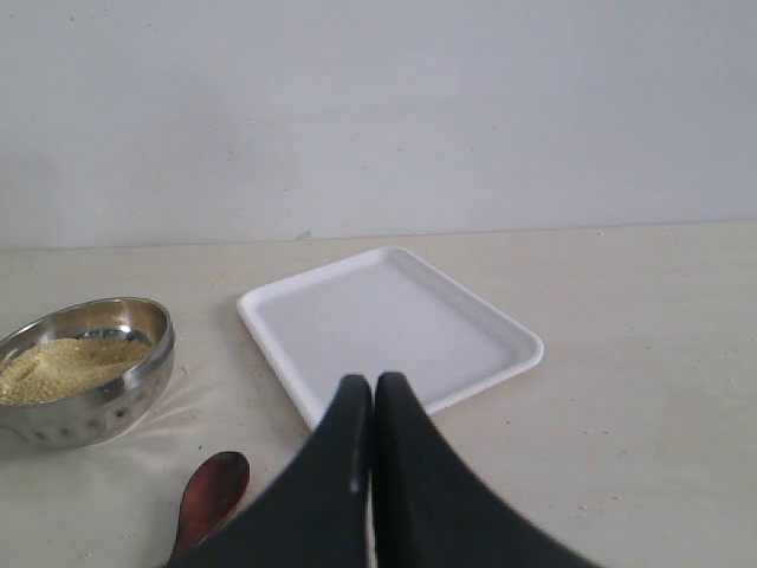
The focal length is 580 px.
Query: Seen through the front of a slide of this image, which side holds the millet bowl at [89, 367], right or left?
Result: Left
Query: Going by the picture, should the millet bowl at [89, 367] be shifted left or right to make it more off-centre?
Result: Left
